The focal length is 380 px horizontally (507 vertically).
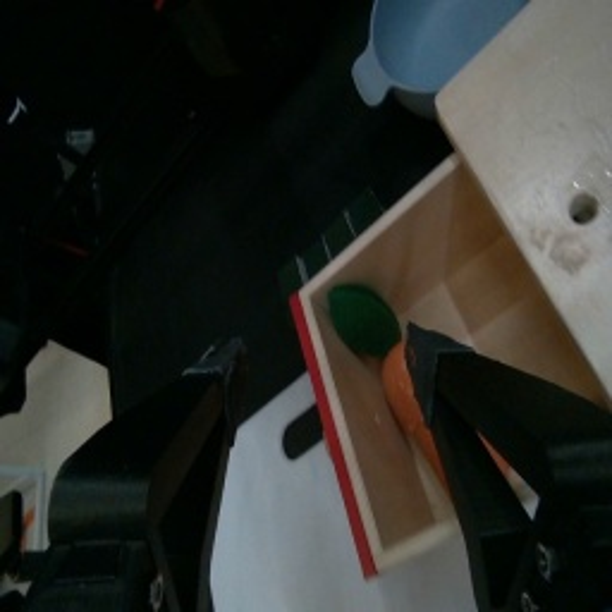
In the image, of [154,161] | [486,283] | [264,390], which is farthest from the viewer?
[154,161]

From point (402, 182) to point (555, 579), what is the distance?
1.023ft

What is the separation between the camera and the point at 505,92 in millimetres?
197

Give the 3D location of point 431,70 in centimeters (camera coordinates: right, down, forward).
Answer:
(12.1, -17.0, 35.8)

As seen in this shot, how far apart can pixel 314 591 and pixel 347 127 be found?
339 millimetres

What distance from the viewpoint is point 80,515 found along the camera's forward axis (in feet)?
0.230

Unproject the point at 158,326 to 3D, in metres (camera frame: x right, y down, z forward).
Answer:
(-0.199, 0.020, 0.510)

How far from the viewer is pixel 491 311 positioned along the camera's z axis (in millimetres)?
276

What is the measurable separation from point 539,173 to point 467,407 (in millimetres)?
123

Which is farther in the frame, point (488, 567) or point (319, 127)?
point (319, 127)

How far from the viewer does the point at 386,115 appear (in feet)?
1.262

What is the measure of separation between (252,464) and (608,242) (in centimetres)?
30.5

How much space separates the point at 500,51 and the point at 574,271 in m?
0.103

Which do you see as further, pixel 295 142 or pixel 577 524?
pixel 295 142

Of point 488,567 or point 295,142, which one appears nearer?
point 488,567

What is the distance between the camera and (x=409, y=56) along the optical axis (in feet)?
1.200

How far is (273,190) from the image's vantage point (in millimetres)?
451

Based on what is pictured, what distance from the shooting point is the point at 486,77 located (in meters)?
0.205

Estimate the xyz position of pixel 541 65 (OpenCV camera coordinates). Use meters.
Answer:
(0.121, -0.092, 0.190)

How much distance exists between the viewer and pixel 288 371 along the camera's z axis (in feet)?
1.214

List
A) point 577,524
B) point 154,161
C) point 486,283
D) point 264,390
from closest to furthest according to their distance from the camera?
point 577,524 → point 486,283 → point 264,390 → point 154,161

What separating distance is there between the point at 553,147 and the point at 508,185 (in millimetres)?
23

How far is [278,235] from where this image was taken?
1.400ft
